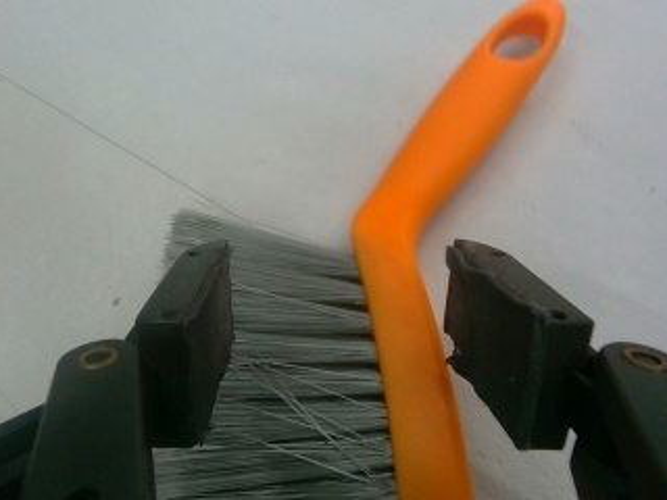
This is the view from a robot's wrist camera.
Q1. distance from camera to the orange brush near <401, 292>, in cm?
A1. 11.8 centimeters

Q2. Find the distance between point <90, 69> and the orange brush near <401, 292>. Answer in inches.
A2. 7.0 inches

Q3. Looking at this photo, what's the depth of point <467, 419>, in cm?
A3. 10.2 centimeters

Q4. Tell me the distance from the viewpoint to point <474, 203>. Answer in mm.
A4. 150 millimeters

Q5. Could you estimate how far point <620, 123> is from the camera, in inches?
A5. 6.1 inches

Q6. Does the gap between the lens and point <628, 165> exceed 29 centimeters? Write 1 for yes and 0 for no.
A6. 0

